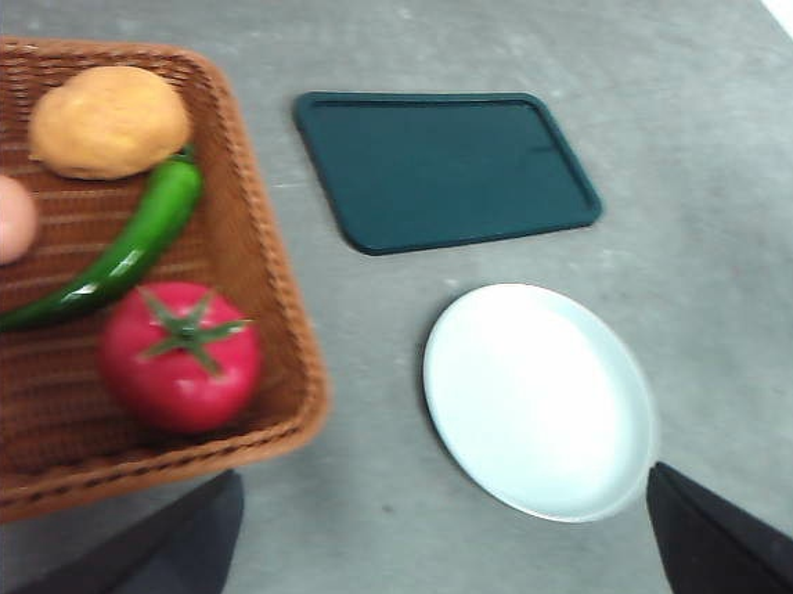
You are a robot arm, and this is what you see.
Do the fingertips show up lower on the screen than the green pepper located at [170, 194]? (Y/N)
Y.
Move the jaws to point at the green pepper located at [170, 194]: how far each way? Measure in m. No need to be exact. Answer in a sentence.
You point straight at the green pepper located at [170, 194] after moving 0.18m to the left and 0.01m up.
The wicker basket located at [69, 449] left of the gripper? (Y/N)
Y
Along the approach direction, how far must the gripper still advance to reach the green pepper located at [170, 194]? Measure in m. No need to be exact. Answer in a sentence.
For the fingertips to be even with the green pepper located at [170, 194], the arm must advance 0.30m.
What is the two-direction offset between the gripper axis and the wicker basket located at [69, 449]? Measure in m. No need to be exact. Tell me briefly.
It's 0.20m to the left and 0.11m down.
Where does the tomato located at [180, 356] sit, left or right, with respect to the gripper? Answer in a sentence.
To grasp the tomato located at [180, 356], the jaws have to slide left.
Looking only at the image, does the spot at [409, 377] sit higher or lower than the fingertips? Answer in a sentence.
The spot at [409, 377] is higher in the image.
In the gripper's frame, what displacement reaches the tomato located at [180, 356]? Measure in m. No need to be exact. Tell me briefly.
Go 0.13m to the left, 0.05m down and 0.19m forward.
